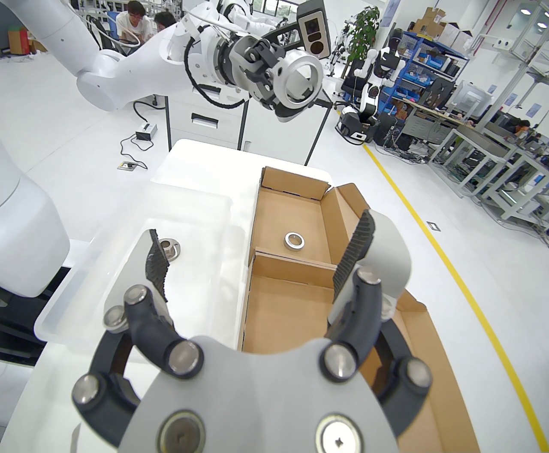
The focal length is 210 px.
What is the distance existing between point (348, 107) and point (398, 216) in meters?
2.50

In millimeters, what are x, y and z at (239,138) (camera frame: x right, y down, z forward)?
(-134, -403, 1039)

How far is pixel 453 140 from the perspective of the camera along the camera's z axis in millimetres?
3655

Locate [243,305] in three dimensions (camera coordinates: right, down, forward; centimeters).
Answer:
(-3.6, 14.6, 34.6)

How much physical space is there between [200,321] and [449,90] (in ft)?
15.96

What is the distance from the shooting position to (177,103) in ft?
3.14

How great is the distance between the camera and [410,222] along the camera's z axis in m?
2.11

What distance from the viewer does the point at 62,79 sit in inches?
111.24

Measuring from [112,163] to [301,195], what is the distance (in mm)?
1875

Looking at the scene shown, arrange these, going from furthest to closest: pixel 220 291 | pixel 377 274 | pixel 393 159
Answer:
pixel 393 159 → pixel 220 291 → pixel 377 274

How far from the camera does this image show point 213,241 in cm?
46.6

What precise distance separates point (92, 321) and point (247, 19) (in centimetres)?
245.4

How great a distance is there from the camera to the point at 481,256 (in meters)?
1.96

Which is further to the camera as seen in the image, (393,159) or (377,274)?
(393,159)

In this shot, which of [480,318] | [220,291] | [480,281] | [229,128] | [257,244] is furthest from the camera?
[480,281]

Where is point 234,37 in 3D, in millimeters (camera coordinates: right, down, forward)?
(-40, -237, 262)

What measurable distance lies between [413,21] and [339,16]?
5.778ft

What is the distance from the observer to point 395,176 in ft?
9.27

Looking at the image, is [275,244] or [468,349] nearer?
[275,244]

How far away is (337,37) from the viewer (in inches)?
192.23

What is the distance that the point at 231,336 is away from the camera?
0.34 m

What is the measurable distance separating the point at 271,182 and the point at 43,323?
56.4 cm
